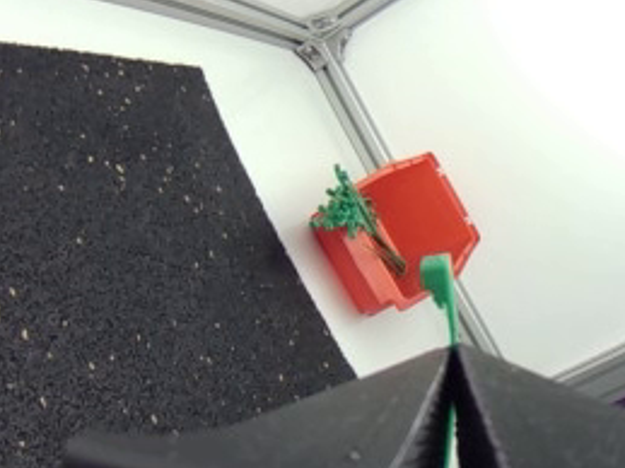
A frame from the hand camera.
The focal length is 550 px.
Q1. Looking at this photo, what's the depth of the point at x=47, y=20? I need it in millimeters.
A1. I'd say 413 millimeters.

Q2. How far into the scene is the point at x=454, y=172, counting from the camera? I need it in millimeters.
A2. Somewhere near 850 millimeters.

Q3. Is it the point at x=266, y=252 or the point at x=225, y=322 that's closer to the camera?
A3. I'd say the point at x=225, y=322.

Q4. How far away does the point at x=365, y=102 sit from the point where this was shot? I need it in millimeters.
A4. The depth is 899 millimeters.

